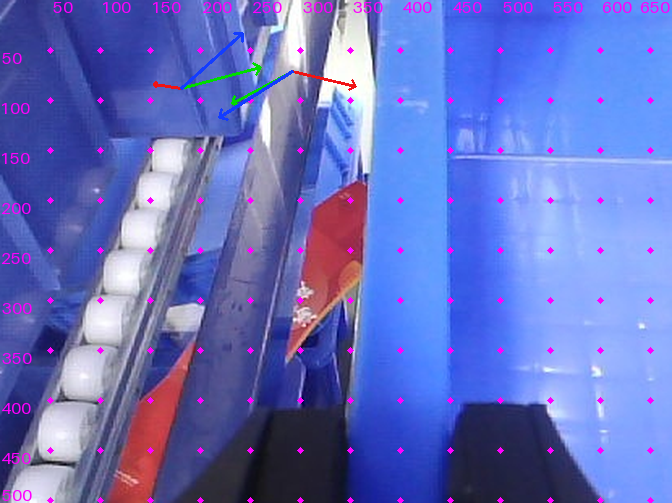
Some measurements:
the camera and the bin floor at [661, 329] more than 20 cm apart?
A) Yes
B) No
A) Yes

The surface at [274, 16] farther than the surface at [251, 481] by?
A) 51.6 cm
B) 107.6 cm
A) 51.6 cm

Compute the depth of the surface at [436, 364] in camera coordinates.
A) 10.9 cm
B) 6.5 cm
A) 10.9 cm

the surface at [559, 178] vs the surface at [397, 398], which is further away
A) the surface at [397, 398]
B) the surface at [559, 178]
B) the surface at [559, 178]

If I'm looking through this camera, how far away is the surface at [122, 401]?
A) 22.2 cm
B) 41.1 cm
B) 41.1 cm

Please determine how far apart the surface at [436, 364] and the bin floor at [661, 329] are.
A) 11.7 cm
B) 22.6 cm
B) 22.6 cm

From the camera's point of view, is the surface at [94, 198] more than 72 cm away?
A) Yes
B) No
B) No

